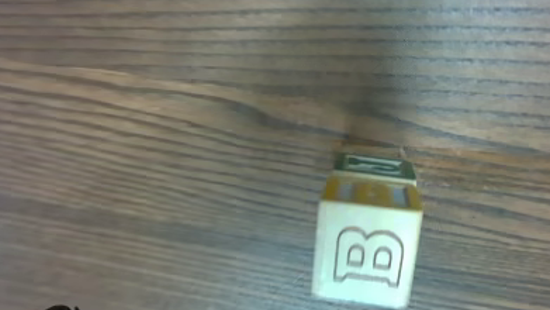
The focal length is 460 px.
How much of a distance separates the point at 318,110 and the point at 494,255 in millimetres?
109

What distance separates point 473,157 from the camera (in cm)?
20.2

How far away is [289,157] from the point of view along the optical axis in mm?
221

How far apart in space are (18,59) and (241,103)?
4.52 inches

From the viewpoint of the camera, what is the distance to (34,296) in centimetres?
26.9

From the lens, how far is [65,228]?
0.839ft

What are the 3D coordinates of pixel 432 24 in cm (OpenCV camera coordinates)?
(6.9, -5.7, 19.5)

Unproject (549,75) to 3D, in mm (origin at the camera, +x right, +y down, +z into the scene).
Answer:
(120, -35, 188)

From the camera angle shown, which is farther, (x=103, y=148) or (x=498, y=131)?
(x=103, y=148)

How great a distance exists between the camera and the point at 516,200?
201 millimetres

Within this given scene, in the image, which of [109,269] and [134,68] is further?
[109,269]

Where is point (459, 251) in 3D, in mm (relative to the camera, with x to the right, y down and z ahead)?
(89, 47, 212)

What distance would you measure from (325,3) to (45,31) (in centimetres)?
13.7

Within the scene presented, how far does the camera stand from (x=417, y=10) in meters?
0.195

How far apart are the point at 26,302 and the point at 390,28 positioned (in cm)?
24.8

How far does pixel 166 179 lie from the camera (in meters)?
0.237

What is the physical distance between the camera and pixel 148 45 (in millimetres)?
225

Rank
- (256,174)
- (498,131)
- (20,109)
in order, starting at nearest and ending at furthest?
(498,131) → (256,174) → (20,109)

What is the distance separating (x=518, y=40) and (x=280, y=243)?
0.477 feet

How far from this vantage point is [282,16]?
0.684 ft

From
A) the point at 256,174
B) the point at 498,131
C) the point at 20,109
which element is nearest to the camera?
the point at 498,131

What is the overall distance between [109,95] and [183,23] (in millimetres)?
53
